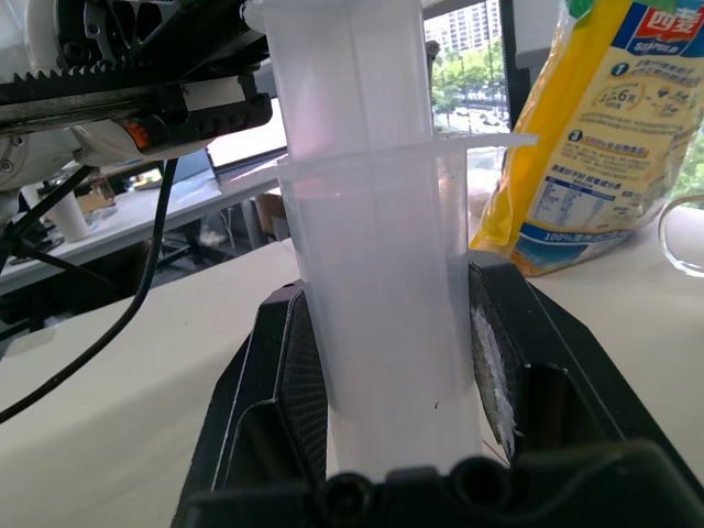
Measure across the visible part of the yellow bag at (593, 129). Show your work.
Real span ≈ 12.8 cm
Edge pixels: (526, 104), (682, 163)
Apparent span = √((682 − 526)² + (163 − 104)²) = 167 px
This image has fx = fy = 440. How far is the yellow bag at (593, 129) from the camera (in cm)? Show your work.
Distance = focal length × real span ÷ apparent span = 440 × 12.8 ÷ 167 = 33.7 cm
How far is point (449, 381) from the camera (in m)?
0.087
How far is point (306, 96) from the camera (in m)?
0.077
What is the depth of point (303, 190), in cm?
7.7
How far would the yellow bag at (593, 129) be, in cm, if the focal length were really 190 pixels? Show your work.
Distance = focal length × real span ÷ apparent span = 190 × 12.8 ÷ 167 = 14.6 cm
